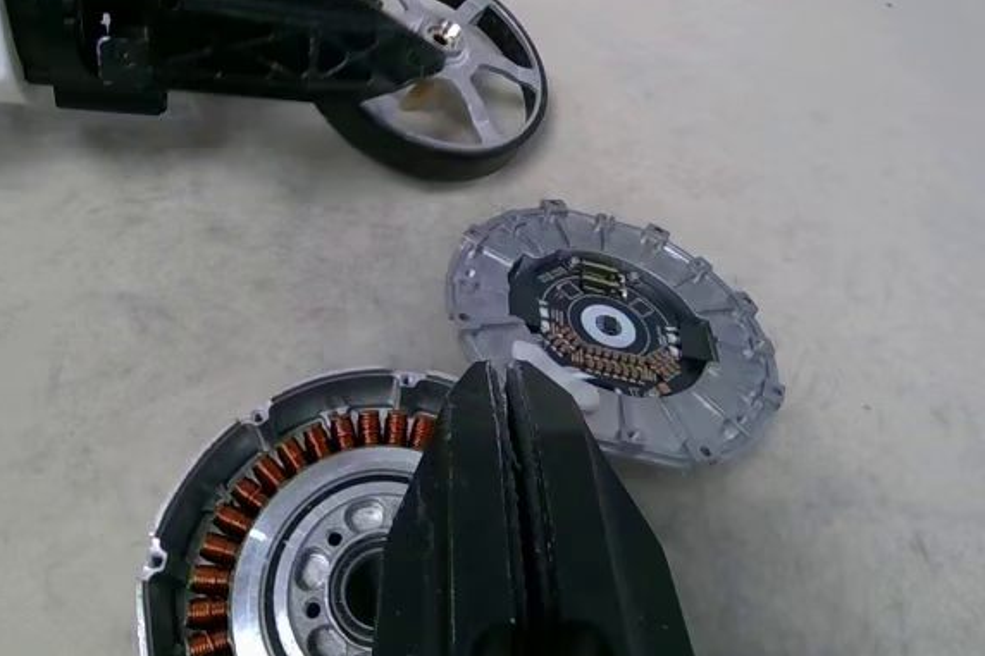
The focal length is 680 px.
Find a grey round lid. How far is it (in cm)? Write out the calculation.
Position in the image: (627, 319)
Opposite edges: (473, 229), (763, 429)
Size in pixels = √((763 − 473)² + (429 − 229)²) = 352 px
Physical size ≈ 8.2 cm
Depth = focal length × physical size ÷ size in pixels = 680 × 8.2 ÷ 352 = 15.8 cm
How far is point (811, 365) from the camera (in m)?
0.180
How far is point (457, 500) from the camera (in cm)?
7.0
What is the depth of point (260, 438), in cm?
12.0
